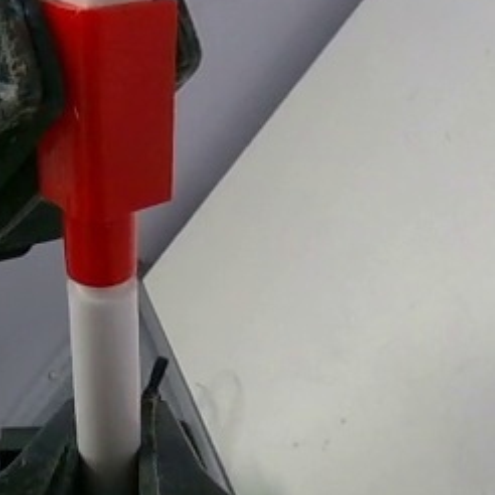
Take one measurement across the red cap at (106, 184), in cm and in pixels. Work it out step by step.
Real span ≈ 3.2 cm
Edges: (104, 286), (110, 7)
Apparent span = √((110 - 104)² + (286 - 7)²) = 279 px
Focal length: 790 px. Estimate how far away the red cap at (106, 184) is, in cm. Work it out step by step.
Depth = focal length × real span / apparent span = 790 × 3.2 / 279 = 9.1 cm
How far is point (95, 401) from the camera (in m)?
0.106
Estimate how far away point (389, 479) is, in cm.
42.0
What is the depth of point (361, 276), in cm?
49.4
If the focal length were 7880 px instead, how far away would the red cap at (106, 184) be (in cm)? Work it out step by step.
Depth = focal length × real span / apparent span = 7880 × 3.2 / 279 = 90.4 cm
